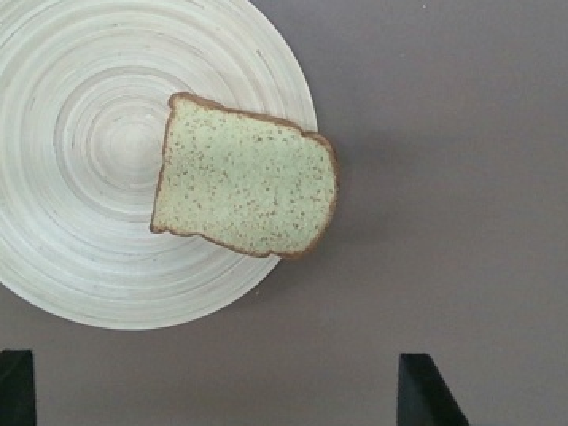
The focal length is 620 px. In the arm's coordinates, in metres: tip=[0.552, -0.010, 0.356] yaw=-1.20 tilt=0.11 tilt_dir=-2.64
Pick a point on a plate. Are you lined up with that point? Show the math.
Plate: at (59, 81)
Going straight down, the gripper lands at: (238, 133)
Error right in the image ≈ -0.143 m
Error up in the image ≈ 0.041 m
Image right, in the arm's axes = (cos(yaw), sin(yaw)) = (cos(-1.20), sin(-1.20)) = (0.362, -0.932)
Image up, in the arm's axes = (-sin(yaw), cos(yaw)) = (0.932, 0.362)
Move = error right · image right + error up · image up = -0.143 · (0.362, -0.932) + 0.041 · (0.932, 0.362) = (-0.014, 0.148) m
New position = tip + move = (0.552, -0.010) + (-0.014, 0.148) = (0.538, 0.138) m
Distance to move = √((-0.014)² + 0.148²) = 0.149 m
Lined up (within 0.02 m)? 0.149 ≥ 0.02, so no
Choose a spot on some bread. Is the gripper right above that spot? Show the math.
Bread: at (247, 182)
Going straight down, the gripper lands at: (238, 133)
Error right in the image ≈ 0.005 m
Error up in the image ≈ -0.037 m
Image right, in the arm's axes = (cos(yaw), sin(yaw)) = (cos(-1.20), sin(-1.20)) = (0.362, -0.932)
Image up, in the arm's axes = (-sin(yaw), cos(yaw)) = (0.932, 0.362)
Move = error right · image right + error up · image up = 0.005 · (0.362, -0.932) + (-0.037) · (0.932, 0.362) = (-0.033, -0.018) m
New position = tip + move = (0.552, -0.010) + (-0.033, -0.018) = (0.519, -0.028) m
Distance to move = √((-0.033)² + (-0.018)²) = 0.038 m
Lined up (within 0.02 m)? 0.038 ≥ 0.02, so no
